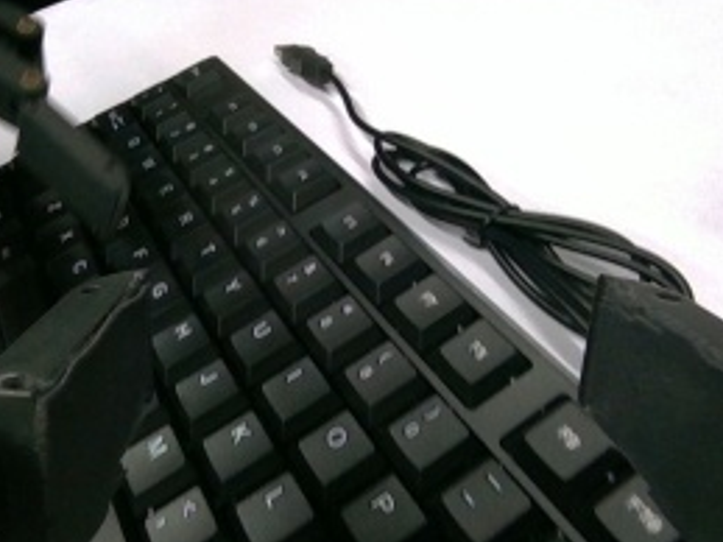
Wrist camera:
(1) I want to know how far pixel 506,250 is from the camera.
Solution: Approximately 18.9 cm
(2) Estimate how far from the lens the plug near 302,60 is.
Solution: Approximately 27.5 cm
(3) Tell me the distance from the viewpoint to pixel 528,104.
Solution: Approximately 24.7 cm
